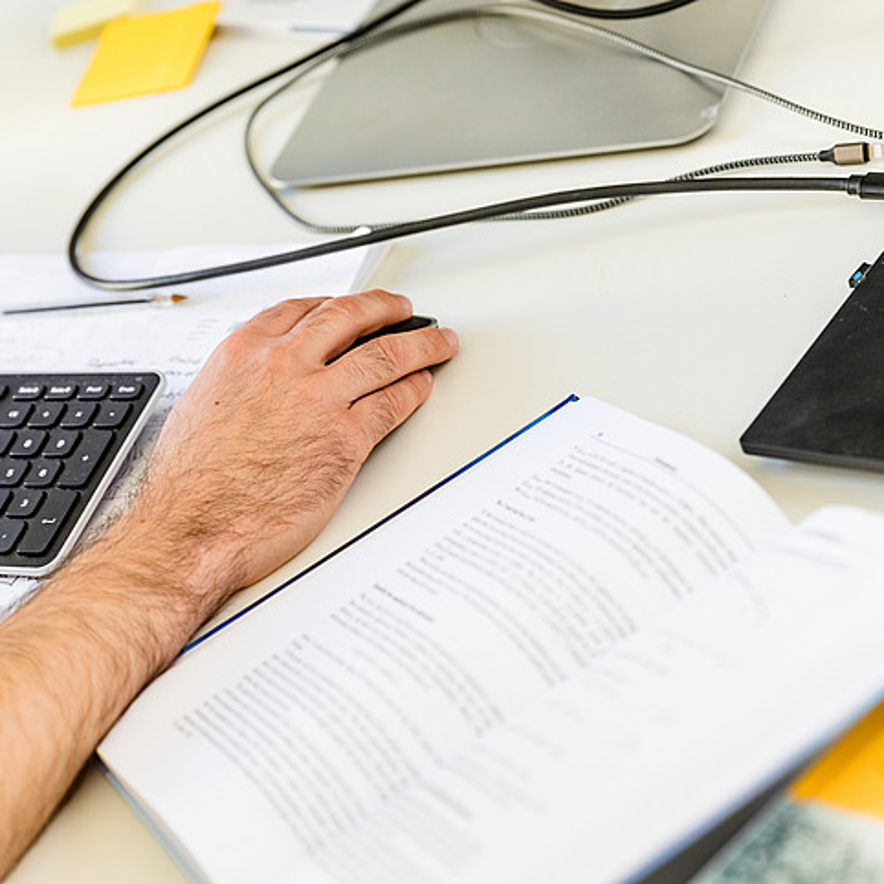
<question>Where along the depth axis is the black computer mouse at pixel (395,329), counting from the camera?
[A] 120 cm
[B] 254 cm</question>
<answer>[A] 120 cm</answer>
